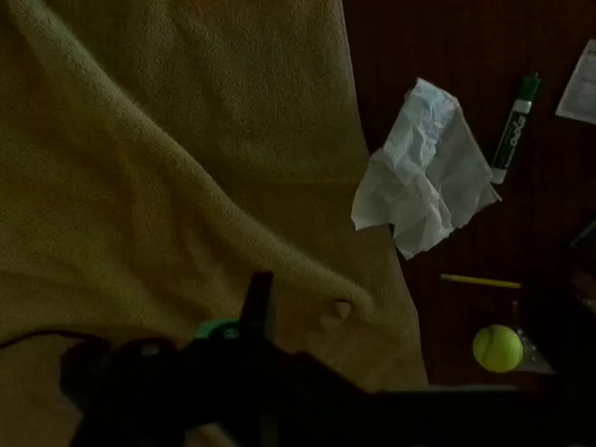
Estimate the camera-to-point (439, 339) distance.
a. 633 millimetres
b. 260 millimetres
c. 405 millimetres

a. 633 millimetres

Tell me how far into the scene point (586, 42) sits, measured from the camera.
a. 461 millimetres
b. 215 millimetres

a. 461 millimetres

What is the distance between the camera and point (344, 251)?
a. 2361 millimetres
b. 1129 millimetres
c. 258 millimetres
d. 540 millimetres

d. 540 millimetres

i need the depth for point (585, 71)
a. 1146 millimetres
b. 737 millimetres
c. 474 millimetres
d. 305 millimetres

c. 474 millimetres

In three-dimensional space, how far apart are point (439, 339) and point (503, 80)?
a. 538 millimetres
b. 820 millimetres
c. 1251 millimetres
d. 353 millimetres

d. 353 millimetres

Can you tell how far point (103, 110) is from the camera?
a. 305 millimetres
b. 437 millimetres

b. 437 millimetres

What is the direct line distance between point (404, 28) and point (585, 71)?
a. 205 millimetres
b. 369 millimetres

a. 205 millimetres

